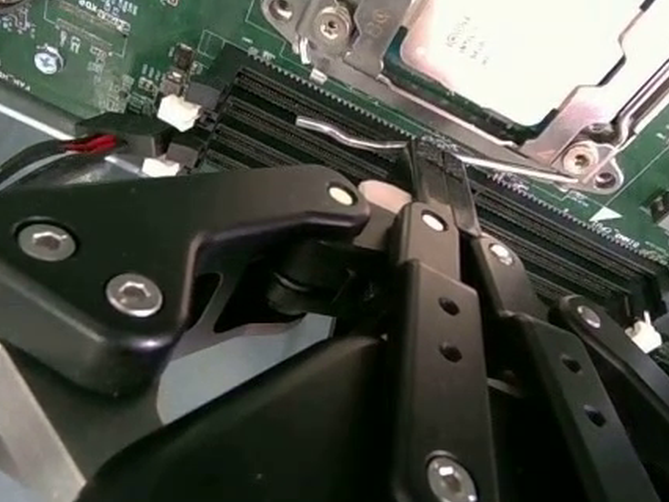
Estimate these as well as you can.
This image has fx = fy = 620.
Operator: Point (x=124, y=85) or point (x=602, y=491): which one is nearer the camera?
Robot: point (x=602, y=491)
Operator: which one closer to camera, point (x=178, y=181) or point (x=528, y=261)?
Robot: point (x=178, y=181)
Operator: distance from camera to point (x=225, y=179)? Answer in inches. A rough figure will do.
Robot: 4 inches
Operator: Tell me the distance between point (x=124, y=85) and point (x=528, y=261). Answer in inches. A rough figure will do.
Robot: 5 inches
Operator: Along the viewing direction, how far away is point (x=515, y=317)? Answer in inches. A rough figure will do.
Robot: 4 inches
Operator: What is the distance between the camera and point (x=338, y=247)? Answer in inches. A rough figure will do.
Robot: 4 inches
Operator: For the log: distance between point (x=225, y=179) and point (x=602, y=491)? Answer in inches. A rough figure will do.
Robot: 3 inches
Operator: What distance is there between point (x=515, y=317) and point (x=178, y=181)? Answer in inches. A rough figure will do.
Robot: 2 inches
